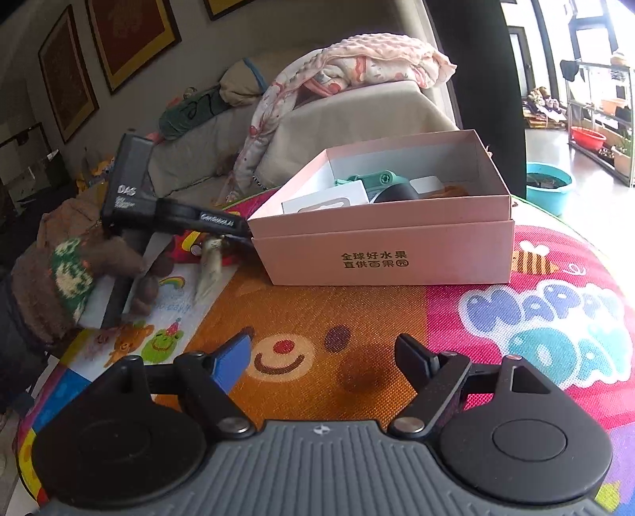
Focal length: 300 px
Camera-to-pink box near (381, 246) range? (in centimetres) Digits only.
19.9

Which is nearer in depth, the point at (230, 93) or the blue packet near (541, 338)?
no blue packet visible

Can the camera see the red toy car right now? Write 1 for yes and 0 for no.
0

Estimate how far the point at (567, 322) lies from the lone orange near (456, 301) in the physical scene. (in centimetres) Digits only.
not found

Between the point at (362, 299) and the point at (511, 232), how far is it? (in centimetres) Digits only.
11.7

